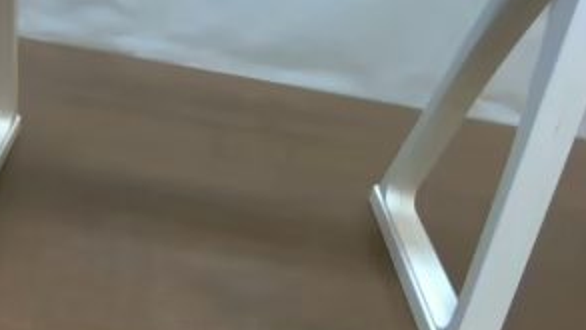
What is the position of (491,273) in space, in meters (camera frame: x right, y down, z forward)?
(0.096, 0.054, 0.348)

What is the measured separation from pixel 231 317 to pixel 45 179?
15.6cm

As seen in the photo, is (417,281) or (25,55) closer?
(417,281)

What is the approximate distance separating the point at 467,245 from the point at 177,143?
221 millimetres

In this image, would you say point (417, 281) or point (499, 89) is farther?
point (499, 89)

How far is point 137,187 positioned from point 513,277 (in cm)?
23.1

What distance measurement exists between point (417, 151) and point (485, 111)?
11.32 inches

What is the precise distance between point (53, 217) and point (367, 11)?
37.9 centimetres

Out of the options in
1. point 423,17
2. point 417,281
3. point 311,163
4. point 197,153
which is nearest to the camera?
point 417,281

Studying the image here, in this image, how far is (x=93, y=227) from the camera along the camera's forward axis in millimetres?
383

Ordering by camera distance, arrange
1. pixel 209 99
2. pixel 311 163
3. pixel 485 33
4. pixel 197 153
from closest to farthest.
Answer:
pixel 485 33
pixel 197 153
pixel 311 163
pixel 209 99

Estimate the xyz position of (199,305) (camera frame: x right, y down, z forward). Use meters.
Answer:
(-0.052, 0.077, 0.355)

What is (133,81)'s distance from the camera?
22.31 inches

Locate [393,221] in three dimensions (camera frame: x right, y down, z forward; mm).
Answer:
(64, 38, 458)

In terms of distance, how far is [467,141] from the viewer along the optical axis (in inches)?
25.73

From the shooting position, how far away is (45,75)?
0.529 m

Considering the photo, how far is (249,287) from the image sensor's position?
381 mm

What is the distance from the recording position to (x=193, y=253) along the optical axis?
1.279 feet

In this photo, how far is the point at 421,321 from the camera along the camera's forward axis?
0.392 m

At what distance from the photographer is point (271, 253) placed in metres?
0.414

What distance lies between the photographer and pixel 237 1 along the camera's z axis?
61.2 cm

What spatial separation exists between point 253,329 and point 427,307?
0.104 m

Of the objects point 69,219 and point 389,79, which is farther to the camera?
point 389,79
